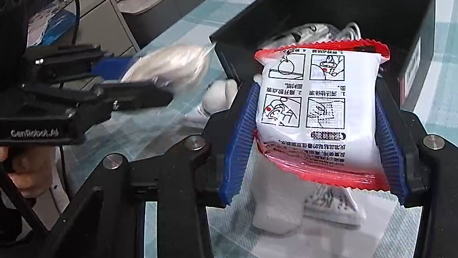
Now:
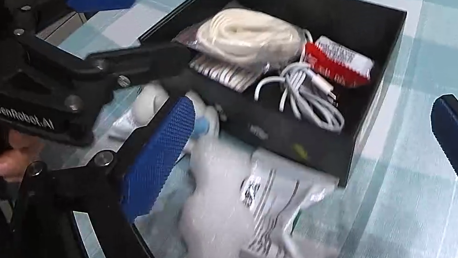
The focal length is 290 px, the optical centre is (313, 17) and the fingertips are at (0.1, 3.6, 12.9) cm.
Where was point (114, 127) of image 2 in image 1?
[188, 118]
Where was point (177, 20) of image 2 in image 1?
[243, 22]
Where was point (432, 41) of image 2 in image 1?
out of view
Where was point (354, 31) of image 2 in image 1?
[392, 19]
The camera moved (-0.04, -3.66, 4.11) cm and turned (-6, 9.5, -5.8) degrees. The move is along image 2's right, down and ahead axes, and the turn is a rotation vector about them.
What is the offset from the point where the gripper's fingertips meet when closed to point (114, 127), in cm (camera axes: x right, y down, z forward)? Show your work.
Same point in image 1: (188, 118)
Lens distortion: too large to triangulate
Estimated depth ≈ 18.9 cm
Right of the camera ≈ -16.8 cm
Down from the camera ≈ 9.3 cm
From the fingertips = (right, down, depth) − fingertips = (-16.8, 9.3, 18.9) − (0.1, 3.6, 12.9) = (-16.9, 5.7, 6.0) cm
Between the fingers? no
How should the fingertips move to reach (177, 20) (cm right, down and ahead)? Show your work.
Same point in image 1: (243, 22)
Lens distortion: large, but it mostly cancels out here
With the camera's turn undone = (243, 22) rotated by (6, -9.5, 5.8) degrees = (190, -19)
Parallax in y = -19 − 20 = -39 px
Pixels from centre = -19 − 17 = -36 px
Depth = (focal length × move down − pixels from centre × move ahead) ÷ parallax = (290 × (-3.66) − (-36) × 4.11) ÷ (-39) = (-1061.4 − (-147.96)) ÷ (-39) = -913.44 ÷ (-39) = 23.4 cm
Right of the camera ≈ -11.9 cm
Down from the camera ≈ 0.2 cm
From the fingertips = (right, down, depth) − fingertips = (-11.9, 0.2, 23.4) − (0.1, 3.6, 12.9) = (-12.0, -3.4, 10.5) cm
Between the fingers? no
